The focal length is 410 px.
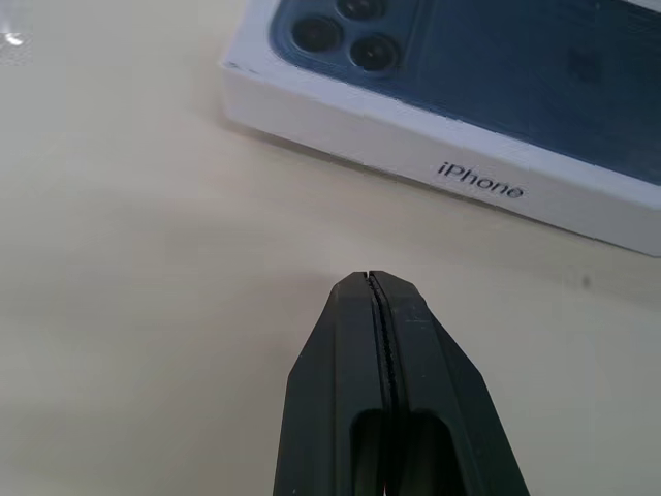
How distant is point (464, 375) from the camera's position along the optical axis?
2.53 inches

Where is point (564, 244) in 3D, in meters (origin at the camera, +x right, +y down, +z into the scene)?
(0.071, -0.002, 0.123)

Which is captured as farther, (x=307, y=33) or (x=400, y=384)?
(x=307, y=33)

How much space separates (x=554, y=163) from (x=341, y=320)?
0.074m

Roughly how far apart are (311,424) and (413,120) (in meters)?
0.076

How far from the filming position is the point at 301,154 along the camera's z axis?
120 mm

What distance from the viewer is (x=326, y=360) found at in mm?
67

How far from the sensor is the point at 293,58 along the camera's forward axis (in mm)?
104

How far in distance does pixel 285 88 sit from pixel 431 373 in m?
0.075

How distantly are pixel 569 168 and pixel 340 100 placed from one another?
6.2 cm

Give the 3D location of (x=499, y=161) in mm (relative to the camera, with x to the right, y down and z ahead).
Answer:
(43, -23, 104)

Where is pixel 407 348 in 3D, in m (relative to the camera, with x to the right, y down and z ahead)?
(0.012, 0.016, 0.066)

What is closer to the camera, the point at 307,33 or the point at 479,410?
the point at 479,410

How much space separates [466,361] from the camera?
0.067 metres

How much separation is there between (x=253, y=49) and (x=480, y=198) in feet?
0.244

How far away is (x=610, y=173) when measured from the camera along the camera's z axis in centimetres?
10.8

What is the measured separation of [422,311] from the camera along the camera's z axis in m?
0.074

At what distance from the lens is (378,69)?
0.106 meters

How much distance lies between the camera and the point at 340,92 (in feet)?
0.334

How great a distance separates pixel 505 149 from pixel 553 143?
1.5cm

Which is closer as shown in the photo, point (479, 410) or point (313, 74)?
point (479, 410)
